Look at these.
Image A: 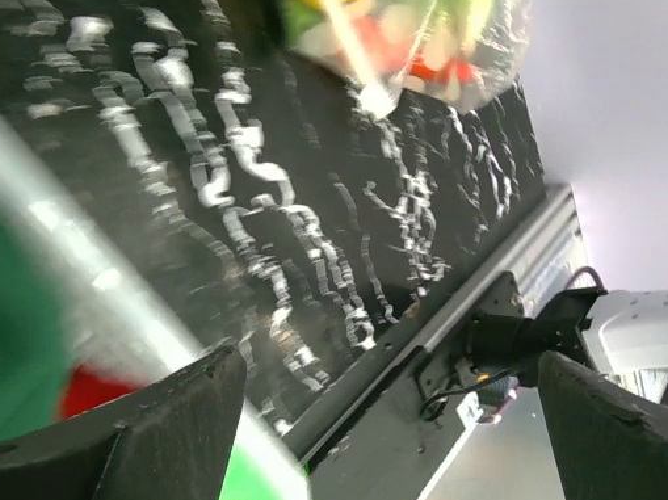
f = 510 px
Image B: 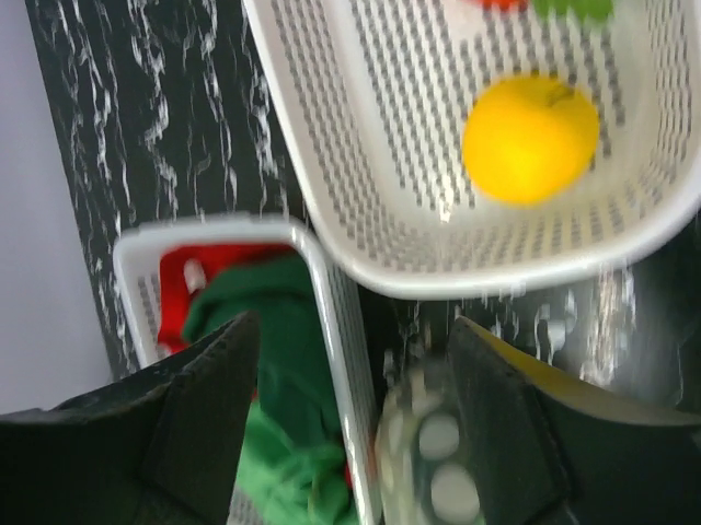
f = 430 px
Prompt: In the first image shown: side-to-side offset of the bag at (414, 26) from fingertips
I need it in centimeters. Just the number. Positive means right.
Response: +0.9

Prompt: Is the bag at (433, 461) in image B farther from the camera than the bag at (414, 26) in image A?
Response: No.

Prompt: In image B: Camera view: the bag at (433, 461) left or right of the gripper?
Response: right

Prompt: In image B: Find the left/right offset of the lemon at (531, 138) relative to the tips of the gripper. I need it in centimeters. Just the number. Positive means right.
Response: +10.1

